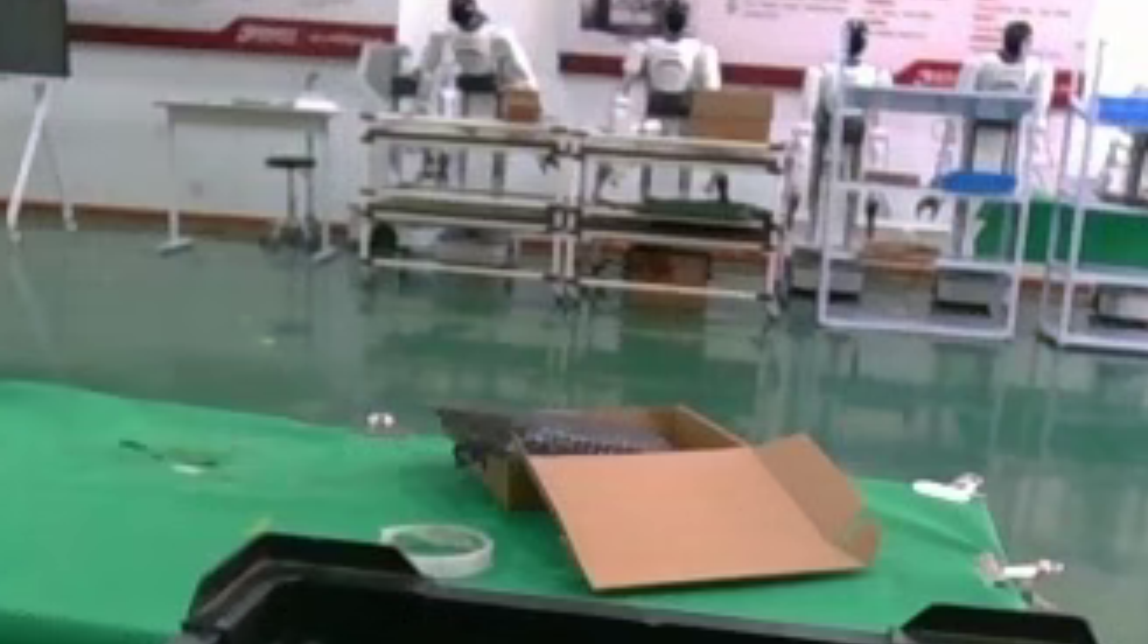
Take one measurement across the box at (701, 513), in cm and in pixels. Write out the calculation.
Real span ≈ 25.4 cm
Edges: (563, 526), (862, 500)
Span in pixels = √((862 - 563)² + (526 - 500)²) = 300 px
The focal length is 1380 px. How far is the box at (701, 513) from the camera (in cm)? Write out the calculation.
Depth = focal length × real span / span in pixels = 1380 × 25.4 / 300 = 116.8 cm
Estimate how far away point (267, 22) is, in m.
6.97
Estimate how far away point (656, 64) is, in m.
6.51
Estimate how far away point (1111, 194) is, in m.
6.06
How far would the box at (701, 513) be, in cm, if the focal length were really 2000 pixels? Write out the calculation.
Depth = focal length × real span / span in pixels = 2000 × 25.4 / 300 = 169.3 cm
